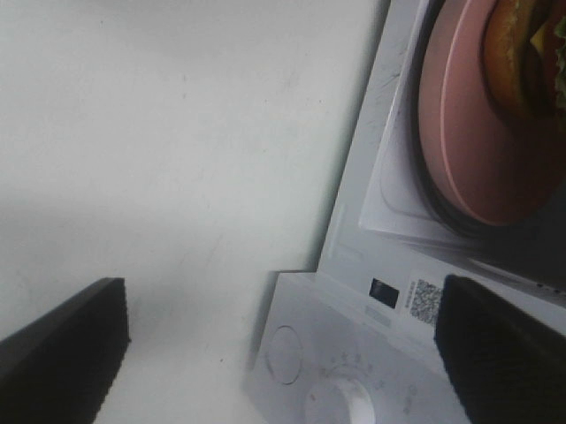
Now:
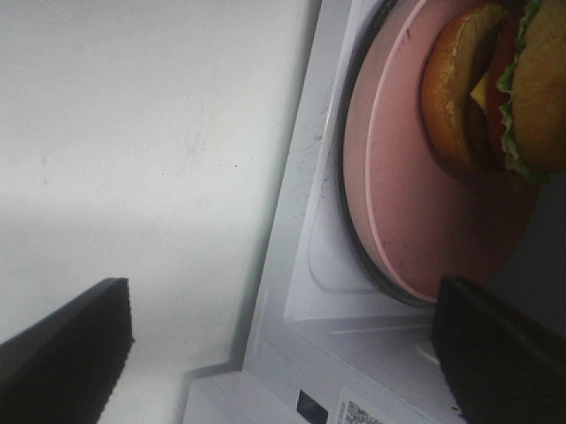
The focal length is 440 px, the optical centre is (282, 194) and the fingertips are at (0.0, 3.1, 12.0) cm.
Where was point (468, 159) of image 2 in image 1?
[522, 103]
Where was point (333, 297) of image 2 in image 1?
[398, 217]
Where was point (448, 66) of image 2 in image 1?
[511, 17]
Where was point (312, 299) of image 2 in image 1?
[381, 215]
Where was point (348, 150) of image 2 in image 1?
[425, 83]
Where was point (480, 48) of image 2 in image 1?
[539, 3]
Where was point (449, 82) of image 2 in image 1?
[511, 31]
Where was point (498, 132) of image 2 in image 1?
[552, 74]
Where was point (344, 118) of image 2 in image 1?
[420, 60]
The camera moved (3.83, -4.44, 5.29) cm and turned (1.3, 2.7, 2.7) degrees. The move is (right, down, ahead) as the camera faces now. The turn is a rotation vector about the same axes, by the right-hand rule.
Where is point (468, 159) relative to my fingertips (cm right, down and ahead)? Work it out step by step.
Same point in image 1: (522, 103)
Lens distortion: small
Without the rotation = (522, 103) rotated by (-1.3, -2.7, -2.7) degrees = (491, 105)
Disparity in y = 105 - 159 = -54 px
Pixels from centre = 105 - 194 = -89 px
Depth = (focal length * move down - pixels from centre * move ahead) / disparity = (440 * (-4.44) - (-89) * 5.29) / (-54) = (-1953.6 - (-470.81)) / (-54) = -1482.79 / (-54) = 27.5 cm
Right of the camera = (x - centre x) * depth / focal length = (468 - 282) * 27.5 / 440 = 11.6 cm
Down from the camera = (y - centre y) * depth / focal length = (159 - 194) * 27.5 / 440 = -2.2 cm
From the fingertips = (right, down, depth) - fingertips = (11.6, -2.2, 27.5) - (0.0, 3.1, 12.0) = (11.6, -5.3, 15.5) cm
Between the fingers? no
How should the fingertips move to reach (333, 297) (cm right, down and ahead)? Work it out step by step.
Same point in image 1: (398, 217)
Lens distortion: small
Without the rotation = (398, 217) rotated by (-1.3, -2.7, -2.7) degrees = (377, 222)
Disparity in y = 222 - 297 = -75 px
Pixels from centre = 222 - 194 = 28 px
Depth = (focal length * move down - pixels from centre * move ahead) / disparity = (440 * (-4.44) - 28 * 5.29) / (-75) = (-1953.6 - 148.12) / (-75) = -2101.72 / (-75) = 28.0 cm
Right of the camera = (x - centre x) * depth / focal length = (333 - 282) * 28.0 / 440 = 3.2 cm
Down from the camera = (y - centre y) * depth / focal length = (297 - 194) * 28.0 / 440 = 6.6 cm
From the fingertips = (right, down, depth) - fingertips = (3.2, 6.6, 28.0) - (0.0, 3.1, 12.0) = (3.2, 3.5, 16.0) cm
Between the fingers? no
